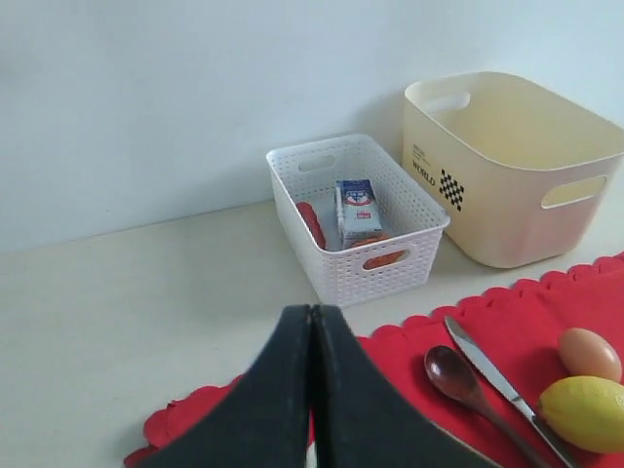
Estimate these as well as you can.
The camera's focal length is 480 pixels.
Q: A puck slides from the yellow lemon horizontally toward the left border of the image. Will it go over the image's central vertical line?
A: Yes.
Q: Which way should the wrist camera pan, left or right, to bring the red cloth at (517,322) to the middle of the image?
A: Right.
